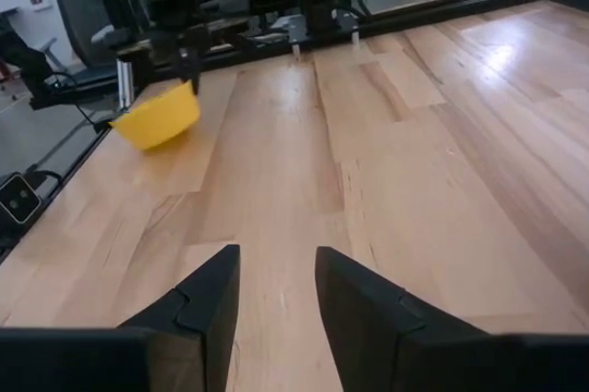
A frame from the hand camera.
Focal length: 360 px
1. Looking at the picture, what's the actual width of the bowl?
~5.8 cm
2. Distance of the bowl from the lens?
~45.5 cm
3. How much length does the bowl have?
~11.0 cm
